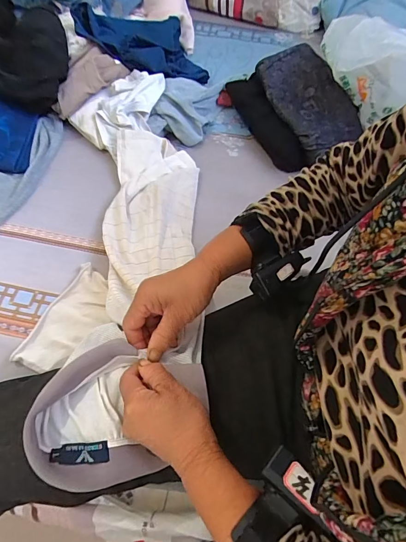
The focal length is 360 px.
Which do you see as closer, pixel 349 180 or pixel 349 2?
pixel 349 180

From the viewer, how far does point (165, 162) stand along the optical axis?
2.355 ft

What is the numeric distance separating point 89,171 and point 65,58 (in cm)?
24.5

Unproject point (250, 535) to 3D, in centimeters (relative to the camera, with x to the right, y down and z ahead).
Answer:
(3.5, 19.6, 26.8)

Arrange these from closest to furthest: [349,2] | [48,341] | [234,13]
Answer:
[48,341]
[349,2]
[234,13]

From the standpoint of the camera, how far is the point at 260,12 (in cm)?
95.0

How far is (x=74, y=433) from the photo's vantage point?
37.0cm

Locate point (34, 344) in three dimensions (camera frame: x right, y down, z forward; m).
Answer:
(-0.254, 0.110, 0.547)

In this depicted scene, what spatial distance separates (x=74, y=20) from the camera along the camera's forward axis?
76.8 cm

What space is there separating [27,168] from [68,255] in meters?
0.202

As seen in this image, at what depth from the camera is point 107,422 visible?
367 mm

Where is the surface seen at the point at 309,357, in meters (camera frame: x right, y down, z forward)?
(0.100, 0.080, 0.338)

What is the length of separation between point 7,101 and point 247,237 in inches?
24.29

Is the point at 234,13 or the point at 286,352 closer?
the point at 286,352

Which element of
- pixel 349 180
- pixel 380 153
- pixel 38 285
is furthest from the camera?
pixel 38 285

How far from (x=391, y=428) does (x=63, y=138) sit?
773 millimetres

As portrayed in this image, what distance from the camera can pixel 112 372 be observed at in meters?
0.401

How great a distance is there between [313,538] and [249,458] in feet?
0.374

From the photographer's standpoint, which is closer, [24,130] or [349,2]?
[24,130]

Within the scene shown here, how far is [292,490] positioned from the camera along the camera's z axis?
0.981 feet

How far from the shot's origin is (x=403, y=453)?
8.42 inches

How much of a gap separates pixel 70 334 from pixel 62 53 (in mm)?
588

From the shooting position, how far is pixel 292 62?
2.461ft
